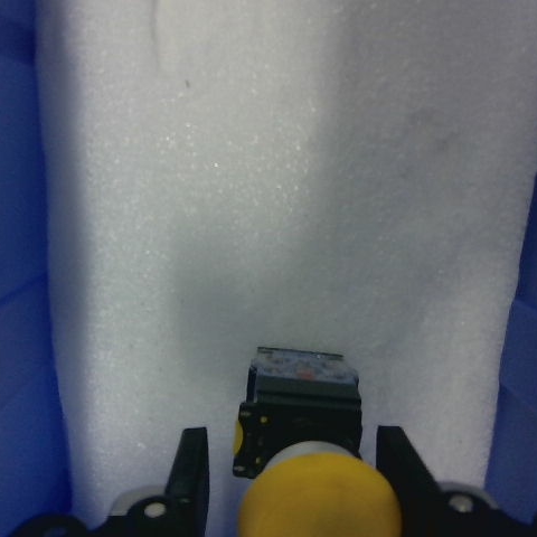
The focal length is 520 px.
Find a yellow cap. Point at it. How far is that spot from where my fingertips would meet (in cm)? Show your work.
Where the fingertips would meet: at (290, 456), depth ≈ 16.0 cm
Yellow cap: at (320, 498), depth ≈ 11.9 cm
Ahead = object depth - fingertip depth = 11.9 - 16.0 = -4.1 cm
Right of the fingertips ≈ 0.4 cm
Down from the fingertips ≈ -0.5 cm
Straight-line distance = √(ahead² + right² + down²) = √((-4.1)² + 0.4² + (-0.5)²) = 4.1 cm
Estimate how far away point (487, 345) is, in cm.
19.0
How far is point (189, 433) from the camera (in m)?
0.146
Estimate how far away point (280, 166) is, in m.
0.175
